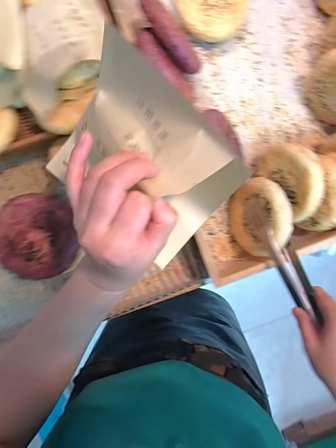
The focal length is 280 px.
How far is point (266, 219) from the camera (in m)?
0.433
